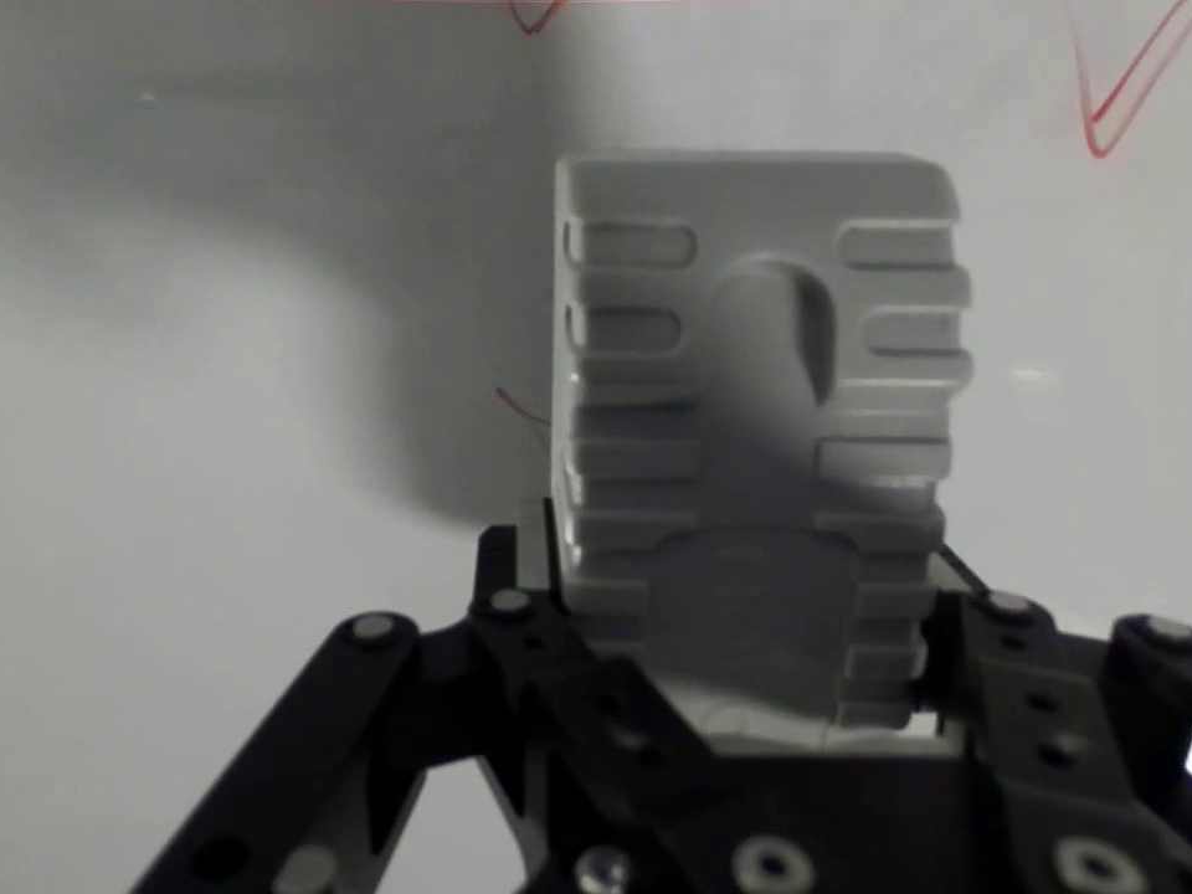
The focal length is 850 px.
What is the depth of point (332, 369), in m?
0.272
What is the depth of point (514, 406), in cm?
26.6
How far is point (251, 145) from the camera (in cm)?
26.1
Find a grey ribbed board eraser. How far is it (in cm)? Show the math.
Position in the image: (764, 287)
Edge pixels: (756, 706), (766, 154)
Size in pixels = √((766 − 756)² + (706 − 154)²) = 552 px
True size ≈ 8.2 cm
Depth = focal length × true size ÷ size in pixels = 850 × 8.2 ÷ 552 = 12.6 cm
